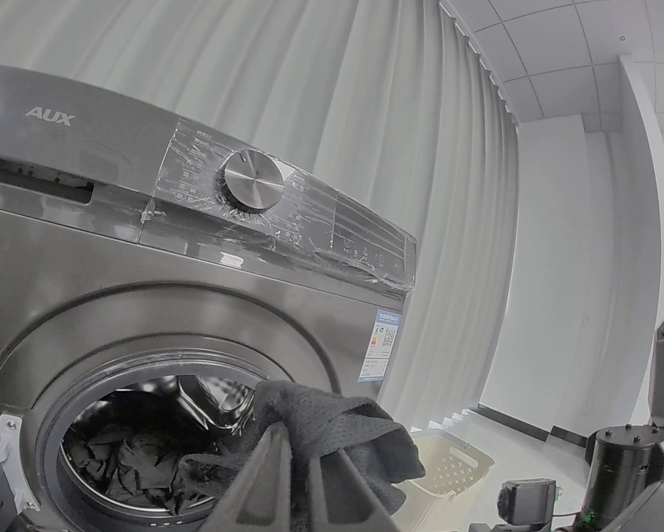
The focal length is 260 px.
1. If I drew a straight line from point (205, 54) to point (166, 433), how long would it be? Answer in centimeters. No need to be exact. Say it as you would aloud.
Ninety-six centimetres.
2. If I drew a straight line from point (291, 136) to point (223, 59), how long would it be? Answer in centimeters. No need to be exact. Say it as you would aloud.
Thirty-two centimetres.
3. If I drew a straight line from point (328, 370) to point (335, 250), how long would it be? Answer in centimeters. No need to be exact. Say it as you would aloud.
Sixteen centimetres.
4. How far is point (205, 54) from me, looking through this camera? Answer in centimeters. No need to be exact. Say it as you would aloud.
Fifty-seven centimetres.
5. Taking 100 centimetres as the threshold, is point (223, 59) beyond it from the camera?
No.
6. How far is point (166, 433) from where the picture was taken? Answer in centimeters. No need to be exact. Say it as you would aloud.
Thirty-eight centimetres.
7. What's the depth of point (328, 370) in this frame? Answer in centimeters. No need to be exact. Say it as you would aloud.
Thirty-three centimetres.
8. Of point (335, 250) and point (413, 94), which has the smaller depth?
Point (335, 250).
